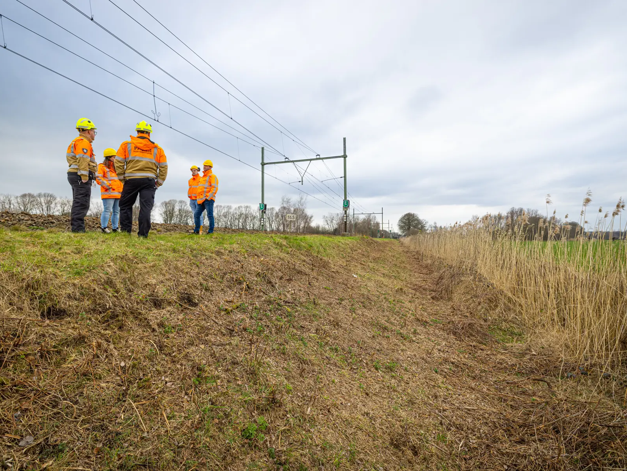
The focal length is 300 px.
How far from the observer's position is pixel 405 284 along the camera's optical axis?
333 inches

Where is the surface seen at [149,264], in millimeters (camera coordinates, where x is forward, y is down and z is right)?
(3351, 337, -1888)

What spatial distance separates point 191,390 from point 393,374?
230 cm

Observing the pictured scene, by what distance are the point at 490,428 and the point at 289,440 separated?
76.2 inches

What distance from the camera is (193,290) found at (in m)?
3.38

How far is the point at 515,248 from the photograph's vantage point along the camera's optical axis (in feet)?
22.6

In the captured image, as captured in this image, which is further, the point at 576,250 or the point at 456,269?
the point at 456,269

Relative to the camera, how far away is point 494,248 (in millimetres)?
7917

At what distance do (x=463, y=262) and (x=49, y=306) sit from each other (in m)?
10.6

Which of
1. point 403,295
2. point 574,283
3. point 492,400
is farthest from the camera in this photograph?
point 403,295

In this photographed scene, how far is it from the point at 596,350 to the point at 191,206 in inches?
319

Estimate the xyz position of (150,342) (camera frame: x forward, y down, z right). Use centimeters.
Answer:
(243, 90, -137)

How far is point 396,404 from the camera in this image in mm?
2976

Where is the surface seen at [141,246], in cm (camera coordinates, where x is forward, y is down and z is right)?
(387, 15, -229)

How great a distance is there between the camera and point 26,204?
1672 centimetres

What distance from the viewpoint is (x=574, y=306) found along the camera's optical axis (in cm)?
456

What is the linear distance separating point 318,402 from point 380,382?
91 cm

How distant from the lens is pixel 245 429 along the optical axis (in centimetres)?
214

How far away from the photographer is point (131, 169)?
5.10 metres

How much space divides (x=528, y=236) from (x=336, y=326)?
532 centimetres

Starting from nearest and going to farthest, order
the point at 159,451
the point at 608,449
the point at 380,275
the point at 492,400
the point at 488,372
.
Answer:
the point at 159,451 < the point at 608,449 < the point at 492,400 < the point at 488,372 < the point at 380,275

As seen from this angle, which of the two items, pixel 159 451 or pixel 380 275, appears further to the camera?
pixel 380 275

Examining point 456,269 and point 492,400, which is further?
point 456,269
